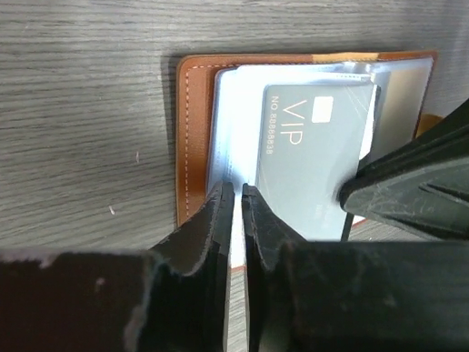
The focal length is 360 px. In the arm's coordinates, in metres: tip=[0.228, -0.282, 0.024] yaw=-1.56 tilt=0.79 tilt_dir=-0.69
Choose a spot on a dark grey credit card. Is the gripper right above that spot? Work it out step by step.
Dark grey credit card: pixel (314, 123)
Where the gripper would land: (222, 183)
Gap right in the image: about 0.034 m
Gap up in the image: about 0.027 m
Image right, in the arm's axes = (cos(yaw), sin(yaw)) = (cos(-1.56), sin(-1.56)) = (0.011, -1.000)
Image up, in the arm's axes = (-sin(yaw), cos(yaw)) = (1.000, 0.011)
Move = gap right * image right + gap up * image up = 0.034 * (0.011, -1.000) + 0.027 * (1.000, 0.011) = (0.027, -0.034) m
New position = tip + move = (0.228, -0.282) + (0.027, -0.034) = (0.255, -0.316) m
Distance to move = sqrt(0.027^2 + (-0.034)^2) = 0.043 m
Lined up (within 0.02 m)? 0.043 >= 0.02, so no
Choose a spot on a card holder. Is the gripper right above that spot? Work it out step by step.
Card holder: pixel (197, 69)
Where the gripper would land: (222, 183)
Gap right in the image: about -0.014 m
Gap up in the image: about 0.051 m
Image right, in the arm's axes = (cos(yaw), sin(yaw)) = (cos(-1.56), sin(-1.56)) = (0.011, -1.000)
Image up, in the arm's axes = (-sin(yaw), cos(yaw)) = (1.000, 0.011)
Move = gap right * image right + gap up * image up = -0.014 * (0.011, -1.000) + 0.051 * (1.000, 0.011) = (0.051, 0.015) m
New position = tip + move = (0.228, -0.282) + (0.051, 0.015) = (0.279, -0.267) m
Distance to move = sqrt(0.051^2 + 0.015^2) = 0.053 m
Lined up (within 0.02 m)? 0.053 >= 0.02, so no
